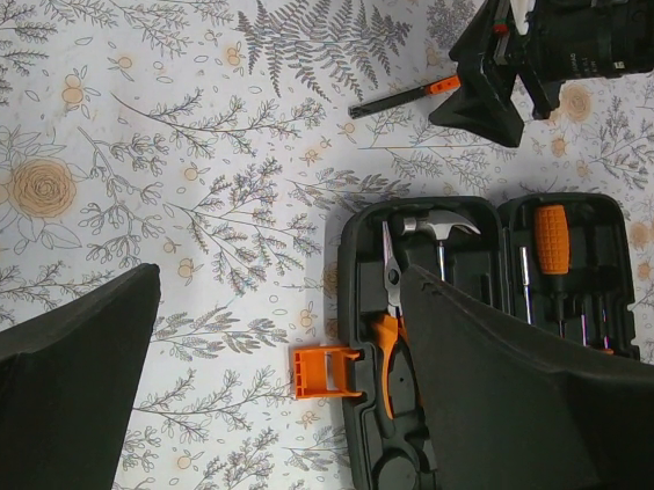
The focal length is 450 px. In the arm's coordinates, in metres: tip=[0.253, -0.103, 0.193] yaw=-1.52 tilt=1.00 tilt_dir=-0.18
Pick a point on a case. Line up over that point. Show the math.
Case: at (391, 450)
Spot straight below the gripper: (195, 264)
Offset right in the picture ≈ 0.146 m
Offset up in the picture ≈ -0.143 m
Picture right, in the arm's axes = (cos(yaw), sin(yaw)) = (cos(-1.52), sin(-1.52)) = (0.051, -0.999)
Picture up, in the arm's axes = (-sin(yaw), cos(yaw)) = (0.999, 0.051)
Move = offset right · picture right + offset up · picture up = 0.146 · (0.051, -0.999) + (-0.143) · (0.999, 0.051) = (-0.135, -0.153) m
Goal = tip + move = (0.253, -0.103) + (-0.135, -0.153) = (0.118, -0.256) m
Distance to move = √((-0.135)² + (-0.153)²) = 0.204 m
Lined up already (within 0.02 m)? 0.204 ≥ 0.02, so no
